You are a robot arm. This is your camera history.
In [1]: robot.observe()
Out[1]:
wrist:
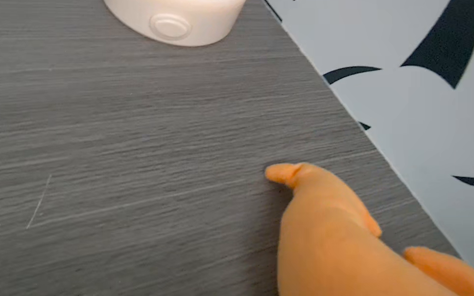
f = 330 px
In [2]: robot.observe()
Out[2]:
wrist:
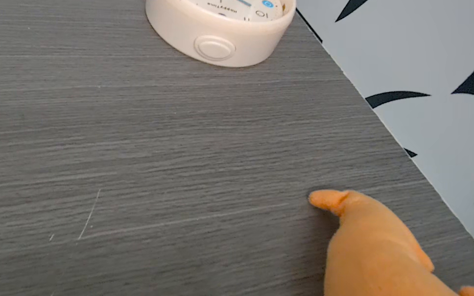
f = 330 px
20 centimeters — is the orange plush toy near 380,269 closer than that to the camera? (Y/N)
Y.
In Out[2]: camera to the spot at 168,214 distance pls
17.2 centimeters.
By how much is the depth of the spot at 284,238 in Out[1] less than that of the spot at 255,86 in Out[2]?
11.1 centimeters.
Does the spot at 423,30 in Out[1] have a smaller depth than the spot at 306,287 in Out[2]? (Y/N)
N.
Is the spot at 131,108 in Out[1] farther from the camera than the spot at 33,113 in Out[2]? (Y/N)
Y.
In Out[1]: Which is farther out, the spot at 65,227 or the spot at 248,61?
The spot at 248,61.
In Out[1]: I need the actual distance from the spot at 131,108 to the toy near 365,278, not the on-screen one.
14.6 centimeters.
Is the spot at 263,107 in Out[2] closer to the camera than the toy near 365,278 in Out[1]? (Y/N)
N.
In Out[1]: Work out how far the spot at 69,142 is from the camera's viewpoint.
16.7 centimeters.
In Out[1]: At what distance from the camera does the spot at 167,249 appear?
15.7 centimeters.
